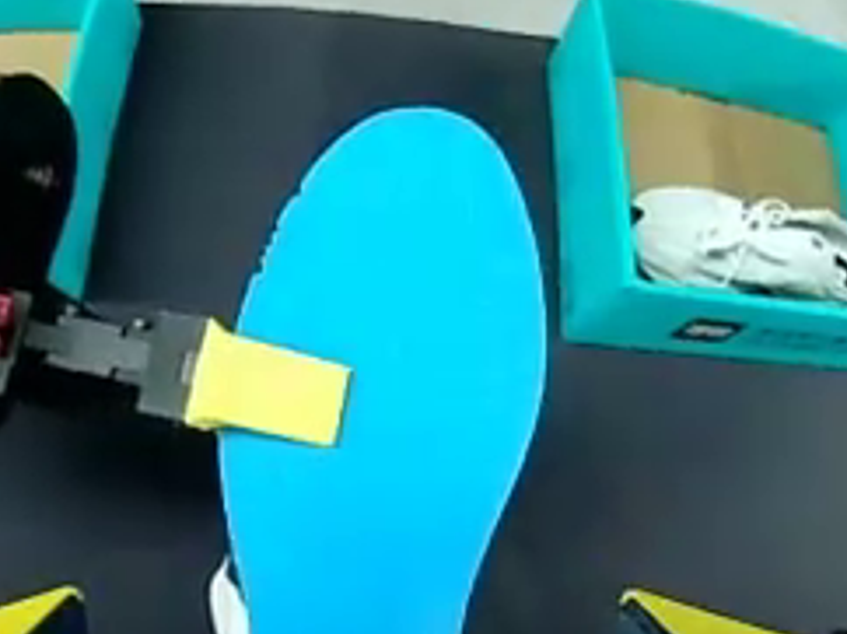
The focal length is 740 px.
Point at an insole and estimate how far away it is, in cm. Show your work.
Location: (397, 271)
Edge pixels: (224, 491), (491, 531)
Apparent span = √((491 − 224)² + (531 − 491)²) = 270 px
Actual span ≈ 7.3 cm
Distance = focal length × actual span / apparent span = 740 × 7.3 / 270 = 20.0 cm
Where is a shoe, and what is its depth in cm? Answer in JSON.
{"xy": [701, 236], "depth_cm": 57.3}
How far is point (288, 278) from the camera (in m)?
0.209
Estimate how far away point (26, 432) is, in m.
0.561
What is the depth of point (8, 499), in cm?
54.5
